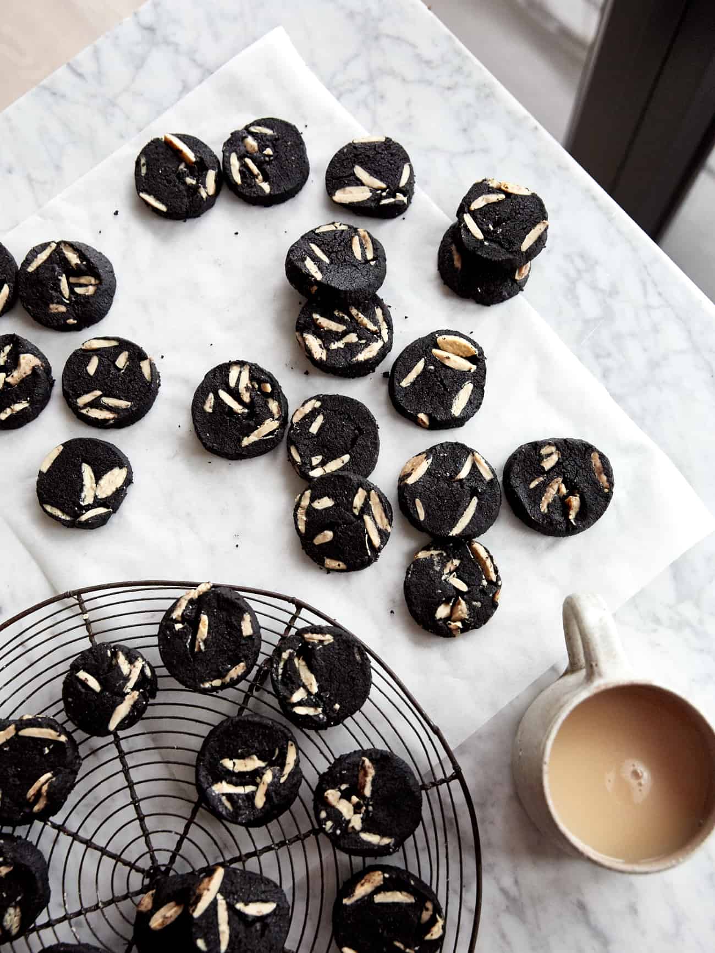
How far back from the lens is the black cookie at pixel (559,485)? about 22.2 in
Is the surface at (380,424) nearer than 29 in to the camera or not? yep
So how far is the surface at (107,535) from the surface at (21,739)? about 3.7 in
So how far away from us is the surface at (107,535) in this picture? about 22.1 in
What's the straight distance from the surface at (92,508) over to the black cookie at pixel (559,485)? about 7.9 in
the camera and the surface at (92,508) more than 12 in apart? yep
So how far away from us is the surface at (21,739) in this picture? about 20.6 in
